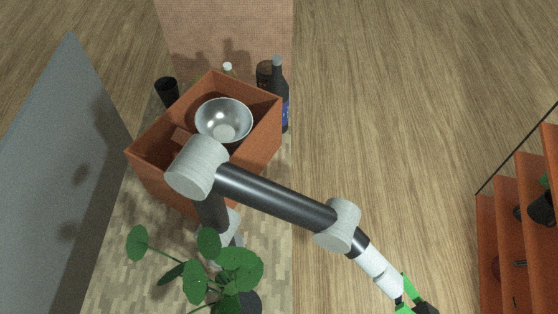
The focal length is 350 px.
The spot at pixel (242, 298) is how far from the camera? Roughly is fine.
Around 0.83 metres.

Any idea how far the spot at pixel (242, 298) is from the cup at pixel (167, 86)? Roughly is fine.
Around 0.82 metres.

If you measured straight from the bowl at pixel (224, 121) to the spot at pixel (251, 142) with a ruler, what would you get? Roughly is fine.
Around 0.16 metres.

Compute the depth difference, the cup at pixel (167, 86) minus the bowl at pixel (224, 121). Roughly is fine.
Around 0.21 metres.

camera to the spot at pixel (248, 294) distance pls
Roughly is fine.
Around 0.83 metres.

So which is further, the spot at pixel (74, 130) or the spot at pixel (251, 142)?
The spot at pixel (74, 130).

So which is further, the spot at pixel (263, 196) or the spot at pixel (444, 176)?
The spot at pixel (444, 176).

